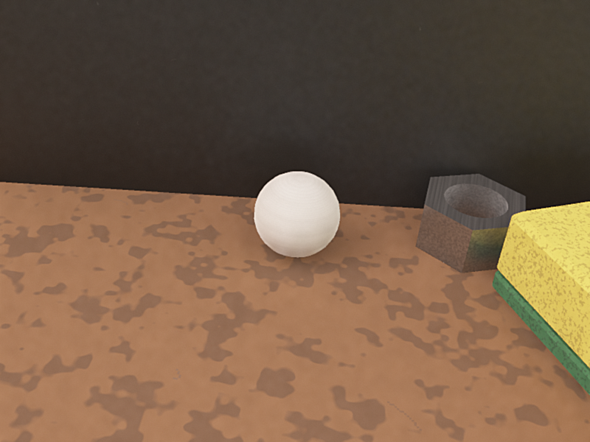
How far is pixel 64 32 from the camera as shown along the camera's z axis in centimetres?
23.8

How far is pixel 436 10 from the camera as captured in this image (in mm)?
237

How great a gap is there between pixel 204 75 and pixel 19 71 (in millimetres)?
59

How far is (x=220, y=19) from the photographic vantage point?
23.7 centimetres

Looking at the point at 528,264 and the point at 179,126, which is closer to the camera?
the point at 528,264

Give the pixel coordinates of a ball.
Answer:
(296, 214)

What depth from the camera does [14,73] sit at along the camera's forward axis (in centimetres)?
24.5

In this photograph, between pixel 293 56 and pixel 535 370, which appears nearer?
pixel 535 370

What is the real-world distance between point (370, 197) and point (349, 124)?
3.0 centimetres

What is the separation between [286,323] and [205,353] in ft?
0.09

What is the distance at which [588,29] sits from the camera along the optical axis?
0.24 meters

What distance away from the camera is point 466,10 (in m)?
0.24

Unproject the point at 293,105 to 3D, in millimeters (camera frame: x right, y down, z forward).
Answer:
(0, -38, 253)

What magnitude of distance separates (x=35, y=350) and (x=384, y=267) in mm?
108

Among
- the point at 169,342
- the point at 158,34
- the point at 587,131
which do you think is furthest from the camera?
the point at 587,131

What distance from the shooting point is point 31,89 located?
0.25 metres

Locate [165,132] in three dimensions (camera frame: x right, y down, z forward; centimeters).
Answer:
(-4.3, -3.0, 25.8)

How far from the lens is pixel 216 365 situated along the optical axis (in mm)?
203
